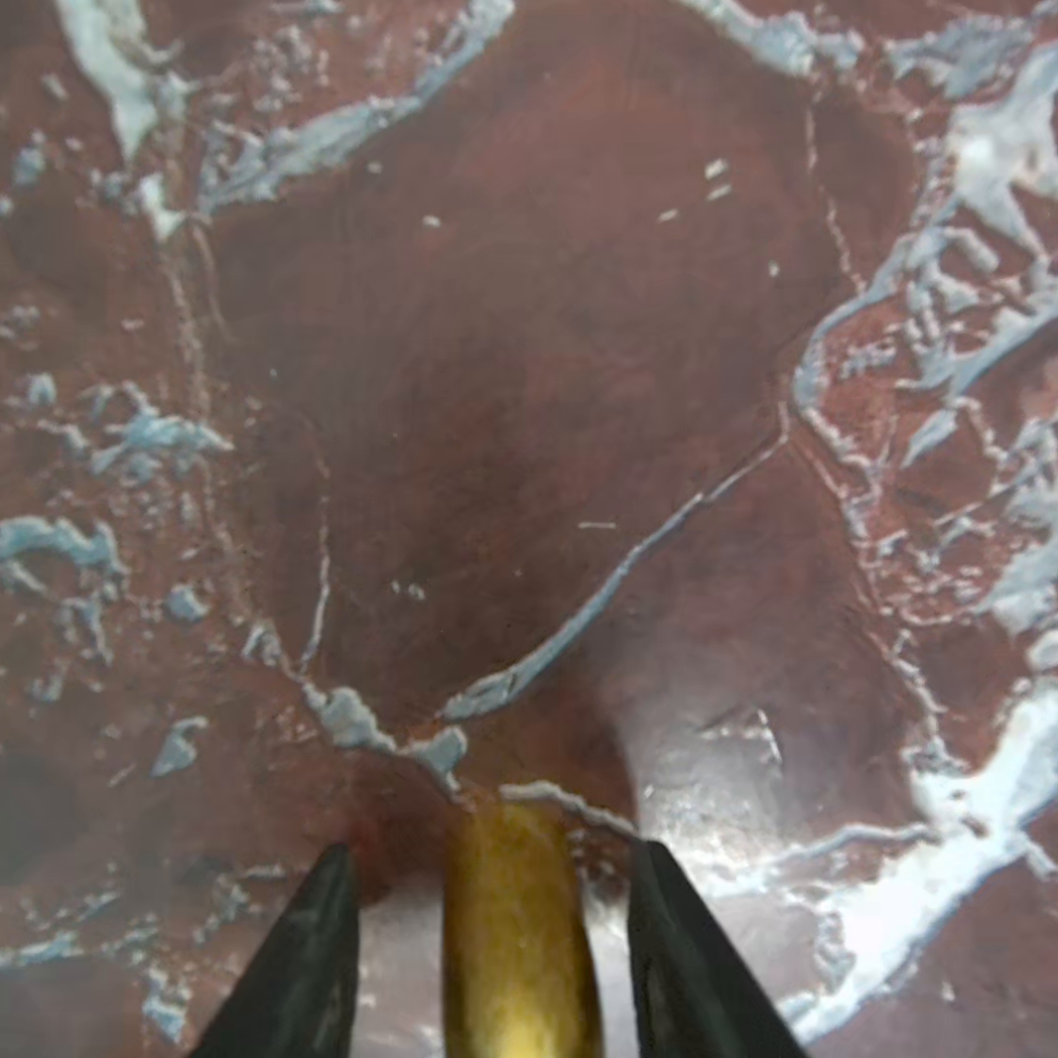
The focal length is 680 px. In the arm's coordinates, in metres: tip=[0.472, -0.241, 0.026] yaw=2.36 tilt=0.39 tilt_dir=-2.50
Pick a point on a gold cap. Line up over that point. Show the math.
Gold cap: at (517, 952)
Going straight down, the gripper lands at: (493, 870)
Error right in the image ≈ 0.001 m
Error up in the image ≈ 0.003 m
Image right, in the arm's axes = (cos(yaw), sin(yaw)) = (cos(2.36), sin(2.36)) = (-0.710, 0.704)
Image up, in the arm's axes = (-sin(yaw), cos(yaw)) = (-0.704, -0.710)
Move = error right * image right + error up * image up = 0.001 * (-0.710, 0.704) + 0.003 * (-0.704, -0.710) = (-0.003, -0.001) m
Goal = tip + move = (0.472, -0.241) + (-0.003, -0.001) = (0.469, -0.242) m
Length of the move = sqrt((-0.003)^2 + (-0.001)^2) = 0.003 m
Lined up already (within 0.02 m)? 0.003 < 0.02, so yes
